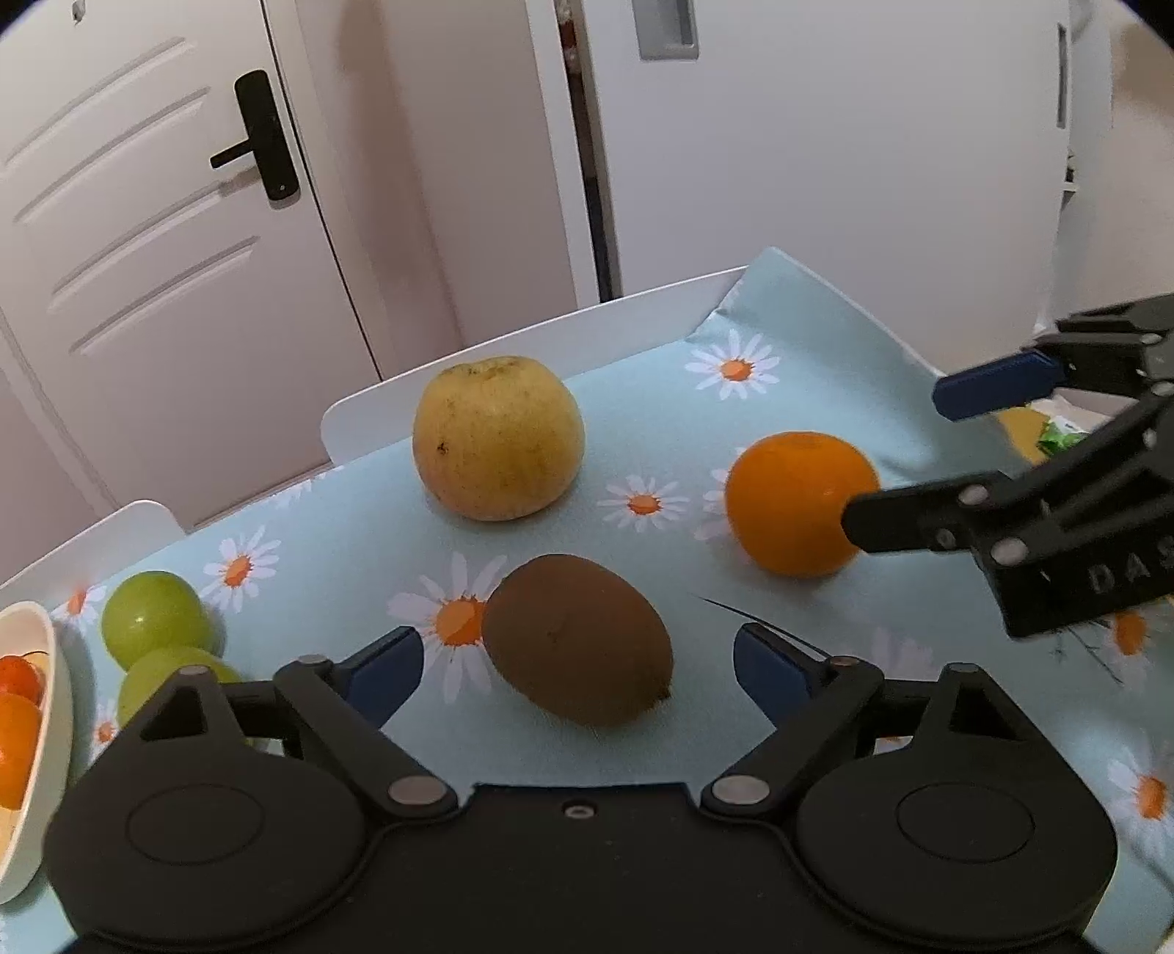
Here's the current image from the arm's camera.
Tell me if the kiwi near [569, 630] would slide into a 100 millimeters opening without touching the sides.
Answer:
Yes
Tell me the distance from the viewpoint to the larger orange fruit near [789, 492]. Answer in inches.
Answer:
Somewhere near 6.8 inches.
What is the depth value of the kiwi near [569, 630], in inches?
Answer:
6.1 inches from the camera.
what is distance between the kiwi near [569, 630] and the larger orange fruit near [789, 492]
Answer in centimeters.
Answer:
It's about 8.5 centimeters.
